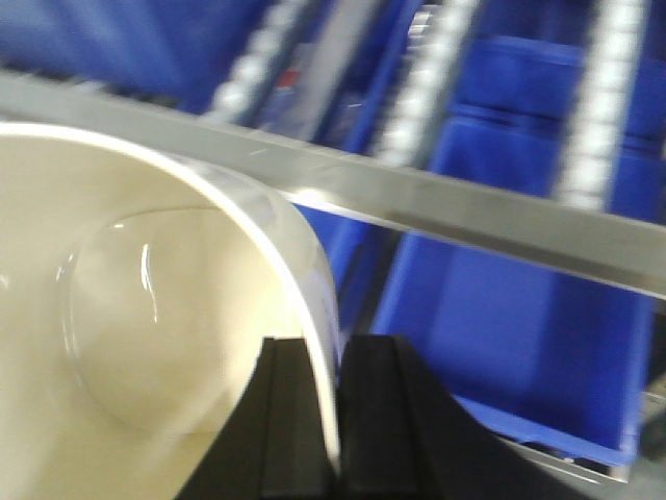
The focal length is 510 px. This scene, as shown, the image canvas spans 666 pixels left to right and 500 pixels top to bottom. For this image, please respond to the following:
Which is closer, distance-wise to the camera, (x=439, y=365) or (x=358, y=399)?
(x=358, y=399)

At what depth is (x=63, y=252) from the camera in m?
0.165

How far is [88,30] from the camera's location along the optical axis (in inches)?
16.57

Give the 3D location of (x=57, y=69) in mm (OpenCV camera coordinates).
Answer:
(-272, -163, 518)

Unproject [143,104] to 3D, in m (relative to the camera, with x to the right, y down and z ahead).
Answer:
(-0.156, -0.106, 0.430)

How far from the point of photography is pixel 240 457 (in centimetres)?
7.5

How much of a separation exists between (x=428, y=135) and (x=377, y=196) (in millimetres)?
81

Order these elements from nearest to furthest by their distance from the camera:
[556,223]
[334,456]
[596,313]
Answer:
[334,456], [556,223], [596,313]

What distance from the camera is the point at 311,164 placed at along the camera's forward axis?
15.76 inches

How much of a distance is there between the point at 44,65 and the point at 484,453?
577 mm

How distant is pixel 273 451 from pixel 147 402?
4.59 inches

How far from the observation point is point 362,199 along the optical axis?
0.405 meters

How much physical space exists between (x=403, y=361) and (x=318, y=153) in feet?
1.019

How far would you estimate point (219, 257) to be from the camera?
6.79 inches

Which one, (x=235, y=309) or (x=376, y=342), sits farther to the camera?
(x=235, y=309)

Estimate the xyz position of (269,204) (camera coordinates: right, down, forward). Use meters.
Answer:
(-0.014, -0.007, 0.117)

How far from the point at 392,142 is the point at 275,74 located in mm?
147

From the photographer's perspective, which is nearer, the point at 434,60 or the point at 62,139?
the point at 62,139

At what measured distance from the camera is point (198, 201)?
16.7 centimetres

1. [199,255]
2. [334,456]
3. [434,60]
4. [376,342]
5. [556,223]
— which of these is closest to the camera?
[334,456]

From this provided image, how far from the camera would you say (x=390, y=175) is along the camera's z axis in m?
0.395

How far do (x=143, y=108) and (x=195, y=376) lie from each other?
298 millimetres

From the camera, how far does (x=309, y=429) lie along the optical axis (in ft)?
0.272
